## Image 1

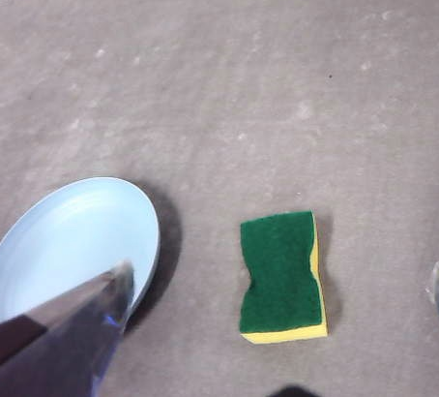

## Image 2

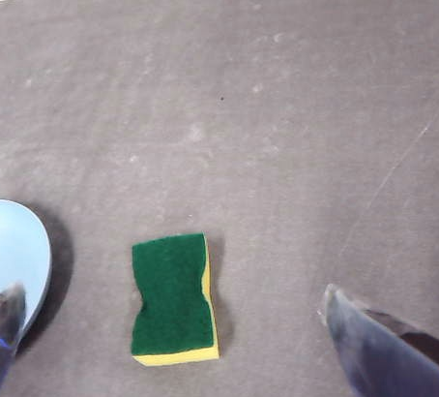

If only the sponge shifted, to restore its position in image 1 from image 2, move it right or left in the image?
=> Right
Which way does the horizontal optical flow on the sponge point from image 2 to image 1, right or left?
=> Right
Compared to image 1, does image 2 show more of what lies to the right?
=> Yes
